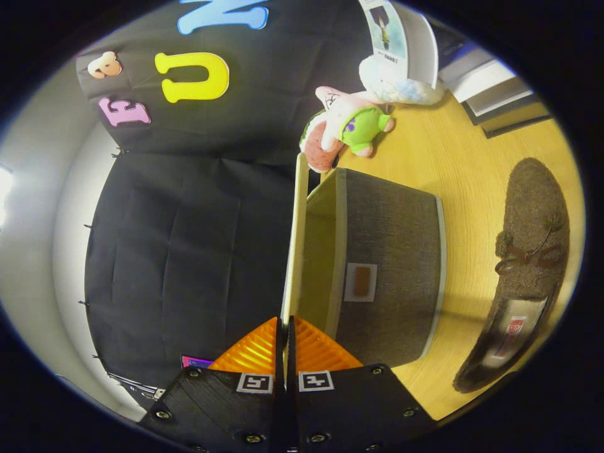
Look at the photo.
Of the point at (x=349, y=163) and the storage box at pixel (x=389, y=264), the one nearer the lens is the storage box at pixel (x=389, y=264).
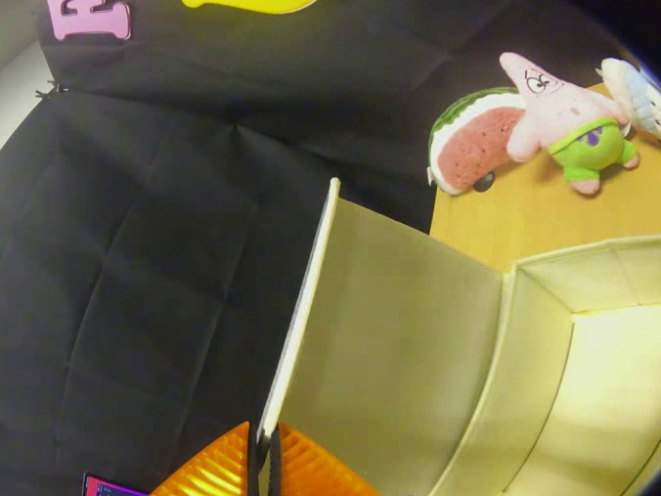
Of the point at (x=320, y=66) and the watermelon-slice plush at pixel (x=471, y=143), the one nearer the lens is the watermelon-slice plush at pixel (x=471, y=143).
